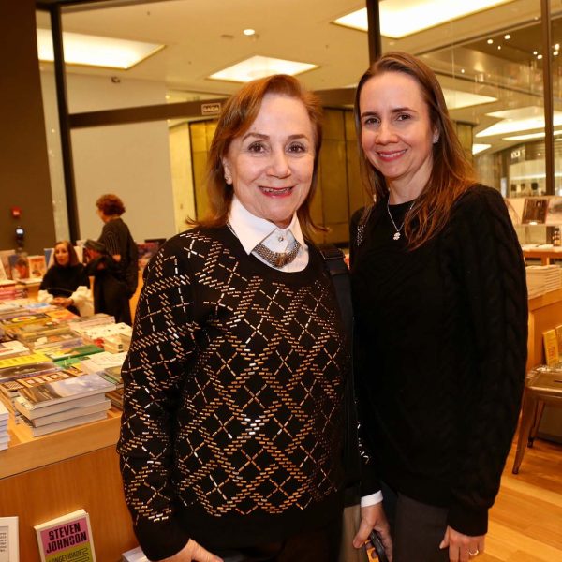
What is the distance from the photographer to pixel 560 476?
120 inches

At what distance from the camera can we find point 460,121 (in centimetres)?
631

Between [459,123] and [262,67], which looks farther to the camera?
[262,67]

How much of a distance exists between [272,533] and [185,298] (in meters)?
0.51

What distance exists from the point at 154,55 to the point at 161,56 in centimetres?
12

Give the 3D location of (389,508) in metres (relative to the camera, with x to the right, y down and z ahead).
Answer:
(0.28, 0.60, 1.42)

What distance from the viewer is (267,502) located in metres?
1.09

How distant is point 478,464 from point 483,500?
3.0 inches

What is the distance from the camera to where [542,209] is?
470cm

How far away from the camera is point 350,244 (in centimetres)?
160

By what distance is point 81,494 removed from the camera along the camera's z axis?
169 centimetres

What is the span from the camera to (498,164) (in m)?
6.41

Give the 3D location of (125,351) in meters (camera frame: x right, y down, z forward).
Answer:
(-0.69, 0.31, 2.40)

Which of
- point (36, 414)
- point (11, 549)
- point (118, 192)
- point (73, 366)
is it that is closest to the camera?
point (11, 549)

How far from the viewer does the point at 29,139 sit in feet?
23.4

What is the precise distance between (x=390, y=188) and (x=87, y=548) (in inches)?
55.0

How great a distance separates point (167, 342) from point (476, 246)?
2.23 ft

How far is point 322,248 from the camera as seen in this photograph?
1.35m

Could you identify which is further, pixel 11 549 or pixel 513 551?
pixel 513 551

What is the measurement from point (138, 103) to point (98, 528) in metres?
9.26

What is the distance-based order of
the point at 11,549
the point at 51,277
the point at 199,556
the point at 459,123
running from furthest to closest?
the point at 459,123
the point at 51,277
the point at 11,549
the point at 199,556

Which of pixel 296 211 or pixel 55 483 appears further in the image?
pixel 55 483

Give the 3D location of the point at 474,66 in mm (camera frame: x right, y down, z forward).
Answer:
(2333, -2582, 6520)
